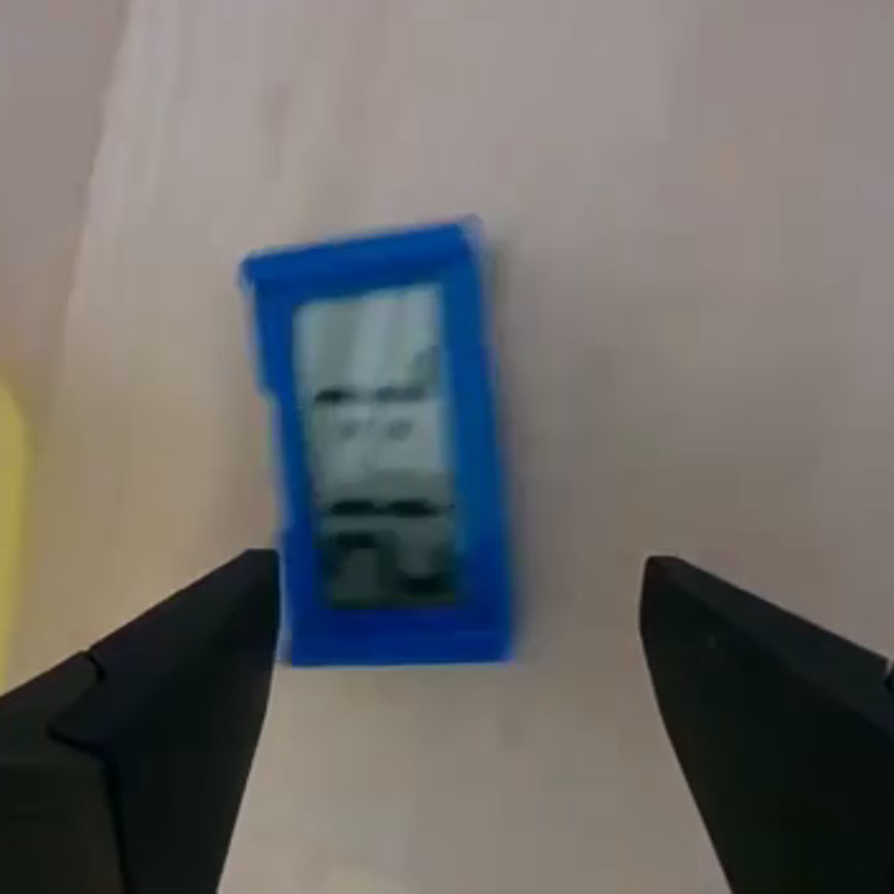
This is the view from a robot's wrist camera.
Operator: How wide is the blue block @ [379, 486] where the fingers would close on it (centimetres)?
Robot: ~3.2 cm
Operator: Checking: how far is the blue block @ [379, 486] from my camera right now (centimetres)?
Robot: ~12.1 cm
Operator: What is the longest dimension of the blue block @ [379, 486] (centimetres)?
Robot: ~6.2 cm
